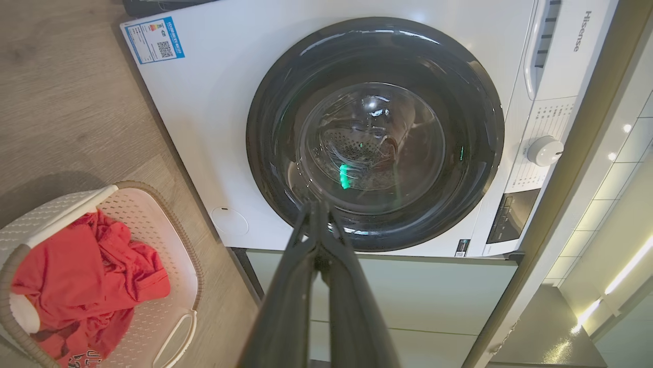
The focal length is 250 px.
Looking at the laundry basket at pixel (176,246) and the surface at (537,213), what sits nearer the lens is the laundry basket at pixel (176,246).
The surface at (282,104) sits 451 mm from the camera.
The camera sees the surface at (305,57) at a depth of 394 mm.
